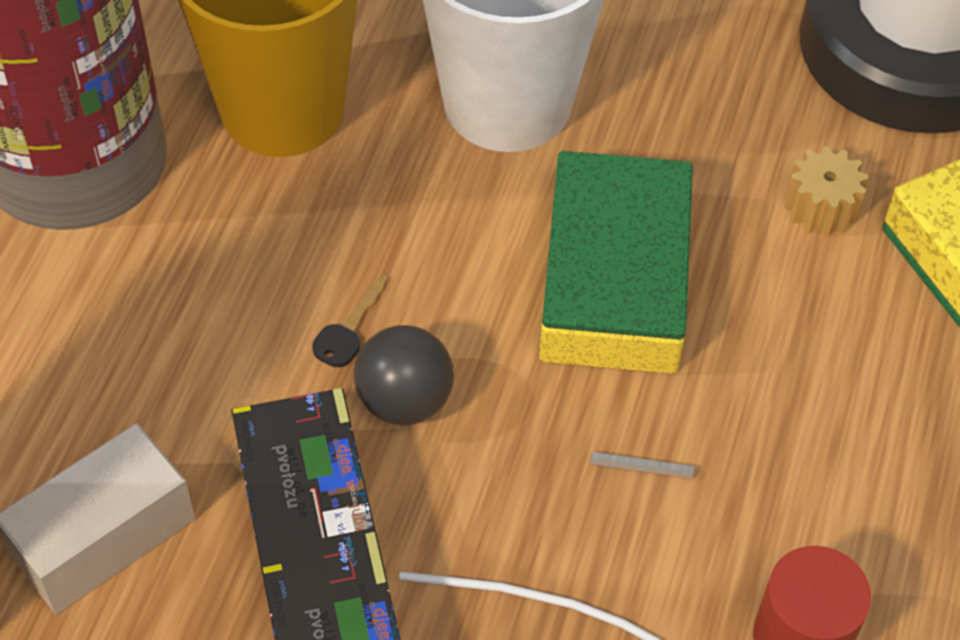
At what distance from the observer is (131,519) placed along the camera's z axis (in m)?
0.73

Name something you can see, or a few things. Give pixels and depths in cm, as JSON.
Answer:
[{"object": "sponge", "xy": [618, 262], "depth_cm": 80.2}]

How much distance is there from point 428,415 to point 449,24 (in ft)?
0.56

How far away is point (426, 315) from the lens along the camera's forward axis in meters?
0.83

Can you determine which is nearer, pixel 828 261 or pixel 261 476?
pixel 261 476

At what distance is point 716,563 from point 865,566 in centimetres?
6.2

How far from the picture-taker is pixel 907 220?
830 millimetres

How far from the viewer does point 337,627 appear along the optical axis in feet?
2.30

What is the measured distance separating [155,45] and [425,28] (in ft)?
0.44

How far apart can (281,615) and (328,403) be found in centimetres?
9.6

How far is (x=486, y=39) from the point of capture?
799mm

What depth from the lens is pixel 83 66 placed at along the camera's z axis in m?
0.77

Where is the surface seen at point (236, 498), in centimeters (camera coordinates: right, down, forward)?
(-10.2, 7.5, 77.3)

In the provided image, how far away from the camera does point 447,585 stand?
0.75 m

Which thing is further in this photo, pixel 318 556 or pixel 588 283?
pixel 588 283

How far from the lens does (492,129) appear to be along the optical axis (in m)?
0.86

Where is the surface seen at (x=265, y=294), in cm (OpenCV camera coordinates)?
(-9.7, -1.2, 83.1)

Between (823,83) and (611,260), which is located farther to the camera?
(823,83)
